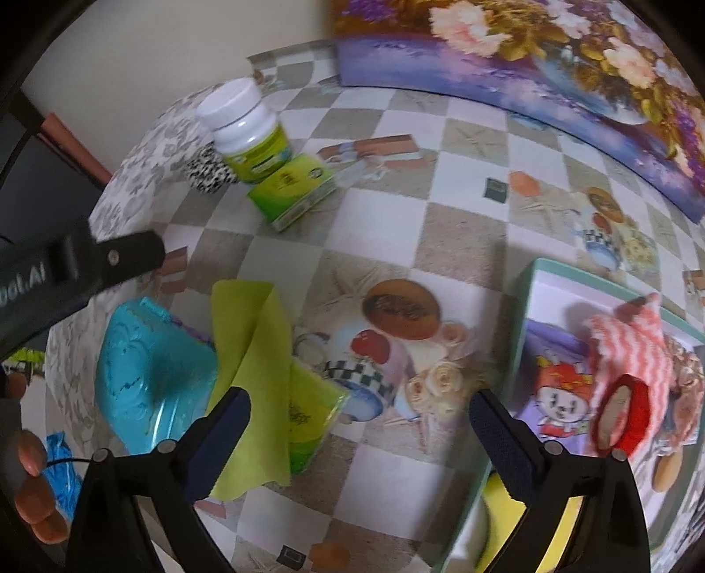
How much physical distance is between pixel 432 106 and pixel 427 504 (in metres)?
0.366

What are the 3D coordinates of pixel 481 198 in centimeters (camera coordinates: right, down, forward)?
(10.0, -9.1, 18.9)

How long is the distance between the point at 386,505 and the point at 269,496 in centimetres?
8.4

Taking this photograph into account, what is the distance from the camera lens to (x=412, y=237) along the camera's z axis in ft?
0.622

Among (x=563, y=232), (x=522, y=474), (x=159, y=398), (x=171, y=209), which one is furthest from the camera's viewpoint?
(x=171, y=209)

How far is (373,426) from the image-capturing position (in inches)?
6.33

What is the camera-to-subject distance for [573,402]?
0.101m

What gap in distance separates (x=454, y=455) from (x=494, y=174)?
0.224m

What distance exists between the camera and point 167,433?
0.326ft

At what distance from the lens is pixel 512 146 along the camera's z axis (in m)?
0.199

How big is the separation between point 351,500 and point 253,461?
7.0 cm

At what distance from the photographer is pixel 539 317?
0.156 metres

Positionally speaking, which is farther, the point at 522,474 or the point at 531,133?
the point at 531,133

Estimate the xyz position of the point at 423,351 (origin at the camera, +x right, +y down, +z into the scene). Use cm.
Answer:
(4.2, 2.6, 16.8)

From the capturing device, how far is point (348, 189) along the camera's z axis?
210 millimetres

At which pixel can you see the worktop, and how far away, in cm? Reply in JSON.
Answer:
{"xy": [375, 229], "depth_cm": 19.6}

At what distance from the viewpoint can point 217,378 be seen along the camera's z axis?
0.457 feet

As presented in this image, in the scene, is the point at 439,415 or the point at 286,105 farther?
the point at 286,105
